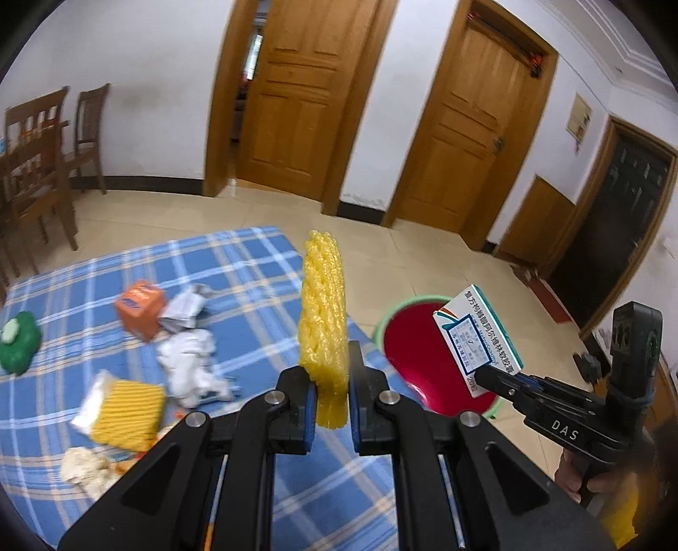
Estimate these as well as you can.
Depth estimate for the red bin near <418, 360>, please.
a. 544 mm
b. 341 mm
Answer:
a
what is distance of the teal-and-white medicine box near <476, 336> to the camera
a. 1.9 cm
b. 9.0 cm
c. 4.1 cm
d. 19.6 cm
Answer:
d
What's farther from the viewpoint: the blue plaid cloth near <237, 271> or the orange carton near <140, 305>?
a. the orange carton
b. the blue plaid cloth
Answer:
b
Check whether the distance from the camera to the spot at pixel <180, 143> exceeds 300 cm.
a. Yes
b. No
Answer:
b
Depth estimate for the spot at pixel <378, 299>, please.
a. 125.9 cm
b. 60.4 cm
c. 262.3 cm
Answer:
a
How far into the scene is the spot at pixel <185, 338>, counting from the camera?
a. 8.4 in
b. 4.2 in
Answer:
a
